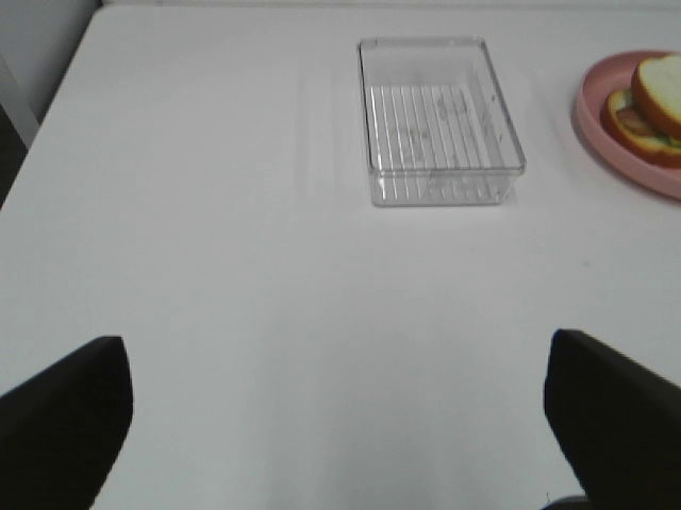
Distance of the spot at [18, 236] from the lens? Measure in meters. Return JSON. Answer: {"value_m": 0.45}
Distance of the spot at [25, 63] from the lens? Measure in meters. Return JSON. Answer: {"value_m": 0.57}
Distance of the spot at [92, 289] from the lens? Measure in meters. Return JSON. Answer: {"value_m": 0.42}
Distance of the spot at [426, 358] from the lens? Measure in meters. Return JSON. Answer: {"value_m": 0.38}
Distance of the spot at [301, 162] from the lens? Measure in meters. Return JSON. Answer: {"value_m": 0.51}
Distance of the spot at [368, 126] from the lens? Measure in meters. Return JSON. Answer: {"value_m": 0.54}
